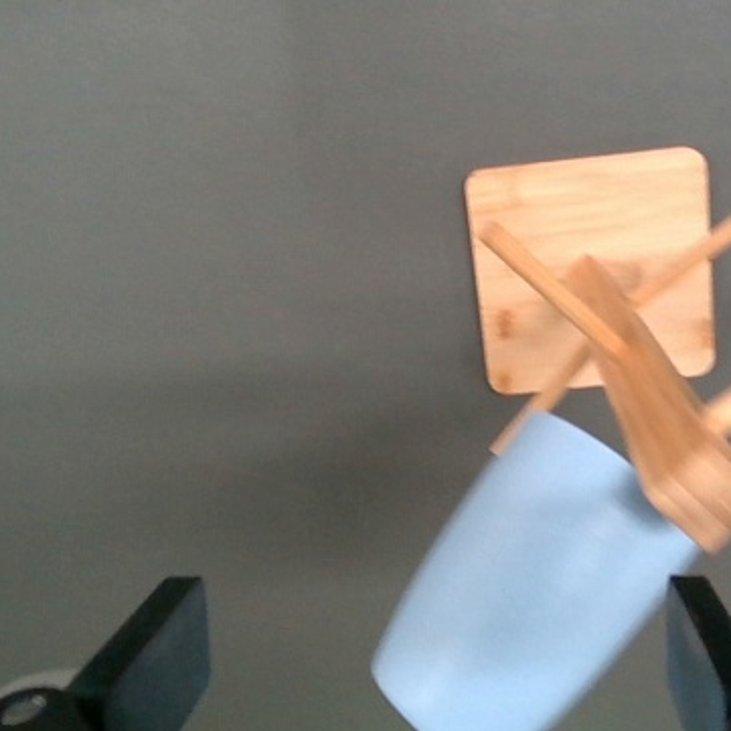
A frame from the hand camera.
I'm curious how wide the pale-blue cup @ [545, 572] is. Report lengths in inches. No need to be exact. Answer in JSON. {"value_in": 3}
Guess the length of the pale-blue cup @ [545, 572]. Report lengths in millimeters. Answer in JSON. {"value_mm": 109}
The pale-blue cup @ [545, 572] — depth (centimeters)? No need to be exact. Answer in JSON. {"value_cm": 25}
